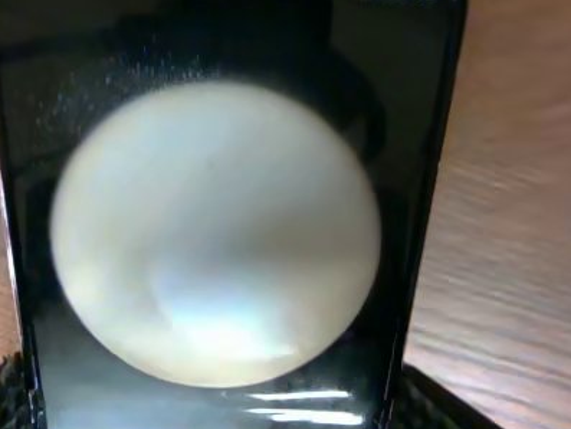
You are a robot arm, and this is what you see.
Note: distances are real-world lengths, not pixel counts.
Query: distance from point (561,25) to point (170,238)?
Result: 9cm
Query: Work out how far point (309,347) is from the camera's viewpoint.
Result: 8cm
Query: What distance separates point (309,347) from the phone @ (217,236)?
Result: 3cm
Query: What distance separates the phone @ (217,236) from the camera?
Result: 7cm
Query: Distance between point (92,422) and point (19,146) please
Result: 5cm
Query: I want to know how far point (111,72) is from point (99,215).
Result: 2cm
